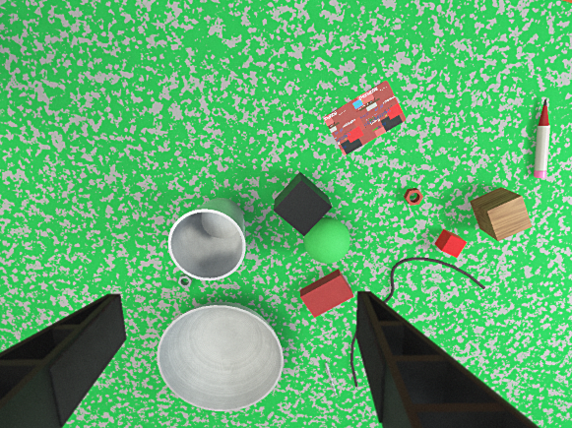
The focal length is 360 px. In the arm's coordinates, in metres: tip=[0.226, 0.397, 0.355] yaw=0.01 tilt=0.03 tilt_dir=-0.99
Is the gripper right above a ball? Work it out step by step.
Ball: at (327, 241)
Going straight down, the gripper lands at: (276, 149)
Error right in the image ≈ 0.058 m
Error up in the image ≈ -0.100 m
Image right, in the arm's axes = (cos(yaw), sin(yaw)) = (cos(0.01), sin(0.01)) = (1.000, 0.010)
Image up, in the arm's axes = (-sin(yaw), cos(yaw)) = (-0.010, 1.000)
Move = error right × image right + error up × image up = 0.058 × (1.000, 0.010) + (-0.100) × (-0.010, 1.000) = (0.059, -0.099) m
New position = tip + move = (0.226, 0.397) + (0.059, -0.099) = (0.285, 0.298) m
Distance to move = √(0.059² + (-0.099)²) = 0.115 m
Lined up (within 0.02 m)? 0.115 ≥ 0.02, so no
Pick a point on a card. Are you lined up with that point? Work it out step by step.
Card: at (365, 118)
Going straight down, the gripper lands at: (276, 149)
Error right in the image ≈ 0.107 m
Error up in the image ≈ 0.036 m
Image right, in the arm's axes = (cos(yaw), sin(yaw)) = (cos(0.01), sin(0.01)) = (1.000, 0.010)
Image up, in the arm's axes = (-sin(yaw), cos(yaw)) = (-0.010, 1.000)
Move = error right × image right + error up × image up = 0.107 × (1.000, 0.010) + 0.036 × (-0.010, 1.000) = (0.107, 0.037) m
New position = tip + move = (0.226, 0.397) + (0.107, 0.037) = (0.333, 0.434) m
Distance to move = √(0.107² + 0.037²) = 0.113 m
Lined up (within 0.02 m)? 0.113 ≥ 0.02, so no
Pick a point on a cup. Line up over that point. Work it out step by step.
Cup: at (209, 240)
Going straight down, the gripper lands at: (276, 149)
Error right in the image ≈ -0.087 m
Error up in the image ≈ -0.112 m
Image right, in the arm's axes = (cos(yaw), sin(yaw)) = (cos(0.01), sin(0.01)) = (1.000, 0.010)
Image up, in the arm's axes = (-sin(yaw), cos(yaw)) = (-0.010, 1.000)
Move = error right × image right + error up × image up = -0.087 × (1.000, 0.010) + (-0.112) × (-0.010, 1.000) = (-0.086, -0.113) m
New position = tip + move = (0.226, 0.397) + (-0.086, -0.113) = (0.140, 0.284) m
Distance to move = √((-0.086)² + (-0.113)²) = 0.142 m
Lined up before moving (within 0.02 m)? 0.142 ≥ 0.02, so no
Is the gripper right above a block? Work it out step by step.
Block: at (301, 204)
Going straight down, the gripper lands at: (276, 149)
Error right in the image ≈ 0.028 m
Error up in the image ≈ -0.056 m
Image right, in the arm's axes = (cos(yaw), sin(yaw)) = (cos(0.01), sin(0.01)) = (1.000, 0.010)
Image up, in the arm's axes = (-sin(yaw), cos(yaw)) = (-0.010, 1.000)
Move = error right × image right + error up × image up = 0.028 × (1.000, 0.010) + (-0.056) × (-0.010, 1.000) = (0.029, -0.056) m
New position = tip + move = (0.226, 0.397) + (0.029, -0.056) = (0.255, 0.341) m
Distance to move = √(0.029² + (-0.056)²) = 0.063 m
Lined up (within 0.02 m)? 0.063 ≥ 0.02, so no
